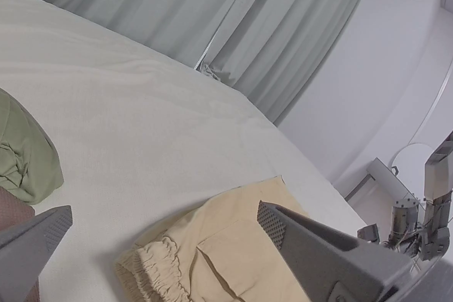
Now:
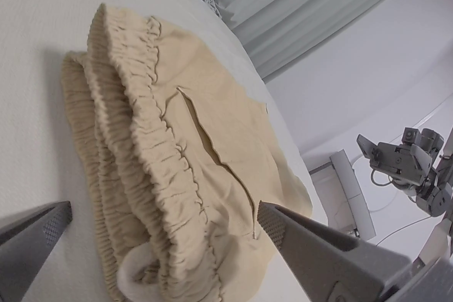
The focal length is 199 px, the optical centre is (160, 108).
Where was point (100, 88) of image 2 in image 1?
[148, 296]
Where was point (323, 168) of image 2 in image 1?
[363, 184]
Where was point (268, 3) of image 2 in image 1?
[258, 51]
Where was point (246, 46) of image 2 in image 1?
[251, 96]
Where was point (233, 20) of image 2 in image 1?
[231, 78]
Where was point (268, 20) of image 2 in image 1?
[263, 66]
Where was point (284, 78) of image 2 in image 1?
[297, 111]
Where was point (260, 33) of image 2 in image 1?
[260, 79]
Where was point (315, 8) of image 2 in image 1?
[302, 37]
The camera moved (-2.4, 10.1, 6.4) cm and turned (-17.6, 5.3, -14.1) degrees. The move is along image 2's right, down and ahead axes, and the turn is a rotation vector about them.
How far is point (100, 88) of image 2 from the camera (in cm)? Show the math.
In image 1: (148, 296)
Lens distortion: too large to triangulate
Depth ≈ 8.4 cm
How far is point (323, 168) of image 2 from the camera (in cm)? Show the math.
In image 1: (363, 184)
Lens distortion: too large to triangulate
Depth ≈ 176.8 cm
